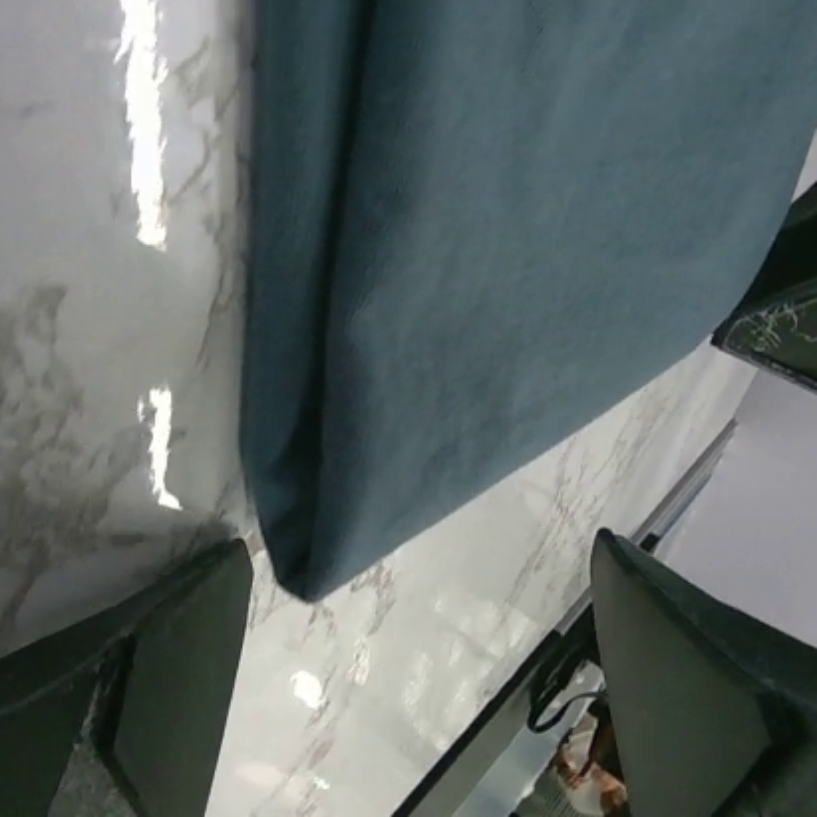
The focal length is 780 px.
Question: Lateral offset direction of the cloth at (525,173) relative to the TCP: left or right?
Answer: right

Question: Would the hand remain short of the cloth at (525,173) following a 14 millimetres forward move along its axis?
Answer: Yes.

